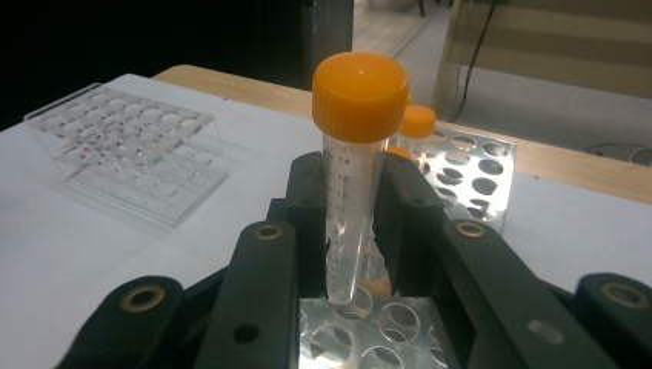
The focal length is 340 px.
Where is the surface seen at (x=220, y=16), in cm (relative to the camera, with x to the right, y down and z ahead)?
(-40.2, -64.4, 127.2)

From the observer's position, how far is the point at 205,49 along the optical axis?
4.175 ft

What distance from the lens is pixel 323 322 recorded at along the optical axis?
0.517ft

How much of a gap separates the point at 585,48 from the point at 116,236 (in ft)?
4.900

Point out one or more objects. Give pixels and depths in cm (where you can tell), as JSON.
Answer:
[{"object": "orange cap", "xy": [360, 102], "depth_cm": 6.6}, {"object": "empty clear plastic rack", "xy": [123, 145]}, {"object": "metal rack", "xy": [469, 165], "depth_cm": 24.3}]

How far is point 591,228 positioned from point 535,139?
4.922 ft

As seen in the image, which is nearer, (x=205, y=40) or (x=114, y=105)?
(x=114, y=105)

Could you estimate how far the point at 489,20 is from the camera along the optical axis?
1242 millimetres

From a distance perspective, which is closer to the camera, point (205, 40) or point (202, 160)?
point (202, 160)

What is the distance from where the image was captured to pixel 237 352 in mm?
45

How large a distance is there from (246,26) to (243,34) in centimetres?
3.6

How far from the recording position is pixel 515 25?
3.985ft

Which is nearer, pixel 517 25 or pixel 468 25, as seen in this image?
pixel 517 25

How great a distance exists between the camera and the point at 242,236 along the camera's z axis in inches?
2.77

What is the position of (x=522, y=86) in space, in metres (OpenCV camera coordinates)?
(1.173, -0.582, 1.984)

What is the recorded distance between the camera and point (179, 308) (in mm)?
58

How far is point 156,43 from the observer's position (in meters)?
1.058

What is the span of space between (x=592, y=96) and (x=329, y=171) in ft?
7.918
